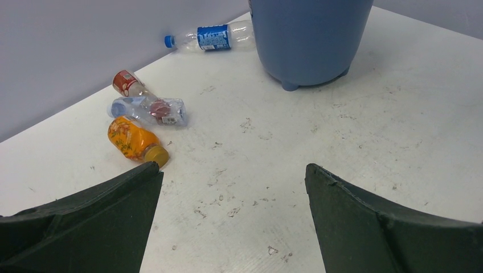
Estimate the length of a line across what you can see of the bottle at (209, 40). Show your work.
True size ≈ 5.3 cm
Opposite edges: (208, 27), (210, 49)
Size in the image = √((210 - 208)² + (49 - 27)²) = 22 px
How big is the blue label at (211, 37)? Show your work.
True size ≈ 7.6 cm
Opposite edges: (197, 39), (228, 36)
Size in the image = √((228 - 197)² + (39 - 36)²) = 31 px
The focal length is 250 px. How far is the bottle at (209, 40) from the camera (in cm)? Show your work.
Distance = focal length × true size / size in the image = 250 × 5.3 / 22 = 60.2 cm
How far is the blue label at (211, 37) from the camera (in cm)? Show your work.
Distance = focal length × true size / size in the image = 250 × 7.6 / 31 = 61.3 cm
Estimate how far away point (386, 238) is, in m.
0.065
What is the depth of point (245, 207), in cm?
38.0
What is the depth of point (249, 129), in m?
0.471
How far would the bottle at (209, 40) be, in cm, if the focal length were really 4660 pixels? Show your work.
Distance = focal length × true size / size in the image = 4660 × 5.3 / 22 = 1122.6 cm
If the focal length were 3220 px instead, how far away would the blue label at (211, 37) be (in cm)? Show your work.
Distance = focal length × true size / size in the image = 3220 × 7.6 / 31 = 789.4 cm
